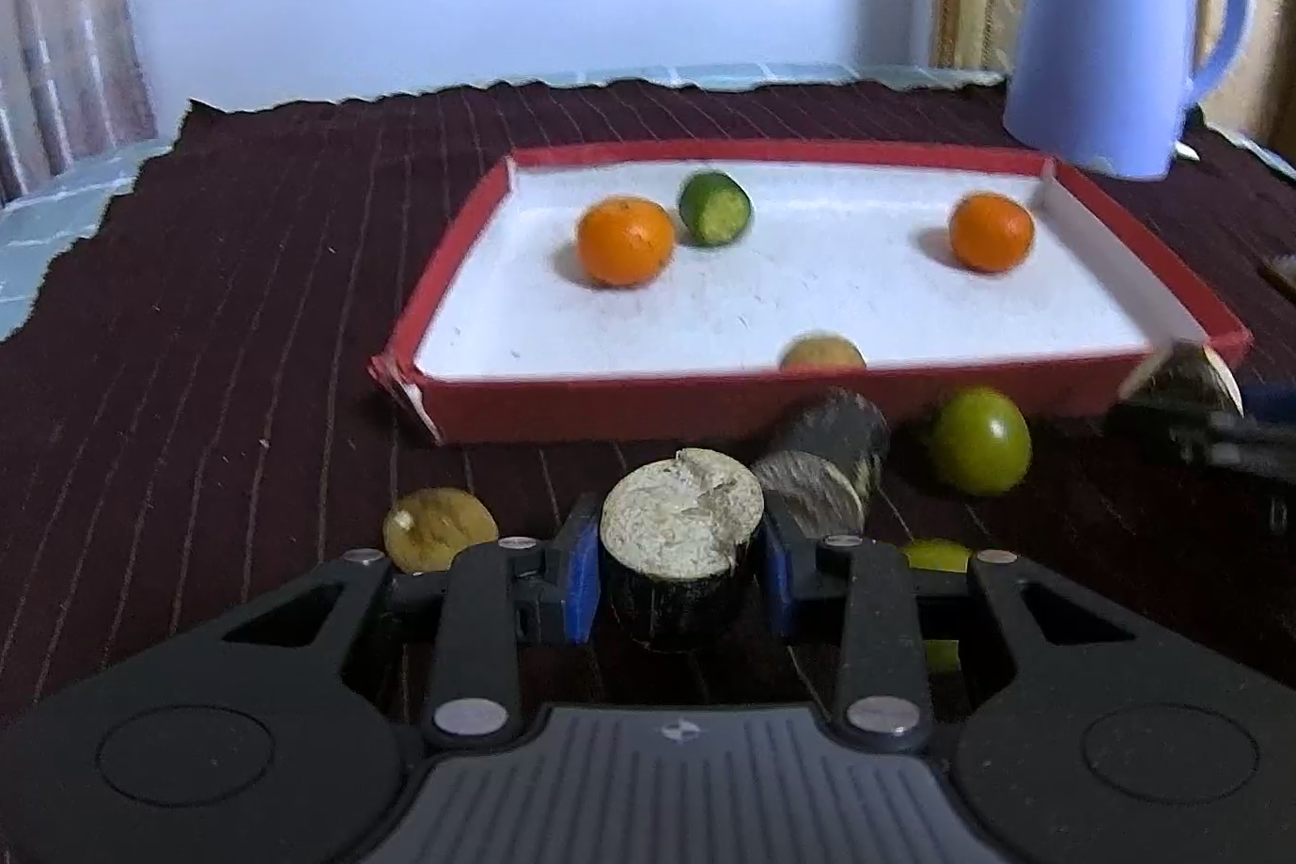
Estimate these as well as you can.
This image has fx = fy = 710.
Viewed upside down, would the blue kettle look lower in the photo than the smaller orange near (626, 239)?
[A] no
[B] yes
B

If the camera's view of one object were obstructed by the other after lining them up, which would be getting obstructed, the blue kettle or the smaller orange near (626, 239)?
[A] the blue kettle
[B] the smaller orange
A

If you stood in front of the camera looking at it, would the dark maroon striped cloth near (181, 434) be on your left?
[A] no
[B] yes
A

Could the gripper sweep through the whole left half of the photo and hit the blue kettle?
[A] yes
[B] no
B

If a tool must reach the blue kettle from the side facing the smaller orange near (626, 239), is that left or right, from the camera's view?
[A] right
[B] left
B

